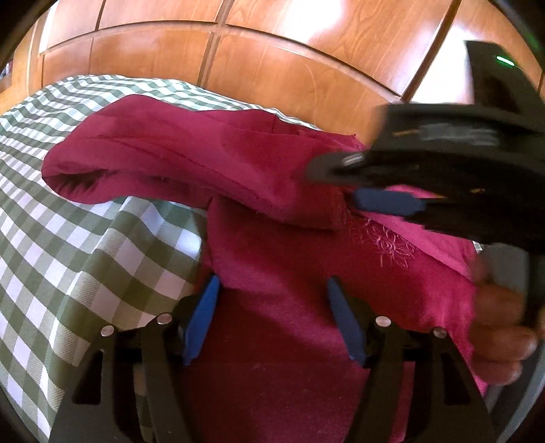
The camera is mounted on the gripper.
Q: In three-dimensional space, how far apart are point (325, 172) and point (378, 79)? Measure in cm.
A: Close to 34.5 centimeters.
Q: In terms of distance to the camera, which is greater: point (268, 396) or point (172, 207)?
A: I'd go with point (172, 207).
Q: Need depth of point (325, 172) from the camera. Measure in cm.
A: Maybe 11.4 centimeters.
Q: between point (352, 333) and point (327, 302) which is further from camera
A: Point (327, 302).
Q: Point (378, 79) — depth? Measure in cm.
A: Approximately 28.2 centimeters.
